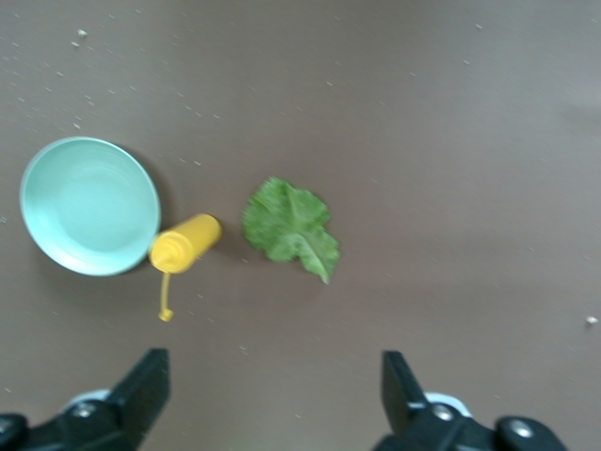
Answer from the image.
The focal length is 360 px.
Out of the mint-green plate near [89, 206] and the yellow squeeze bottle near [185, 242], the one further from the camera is the mint-green plate.
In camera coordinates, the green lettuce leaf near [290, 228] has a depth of 20.9in.
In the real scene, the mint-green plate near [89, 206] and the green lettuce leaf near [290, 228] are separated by 11.8in, point to point.
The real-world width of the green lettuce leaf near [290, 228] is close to 5.7in.
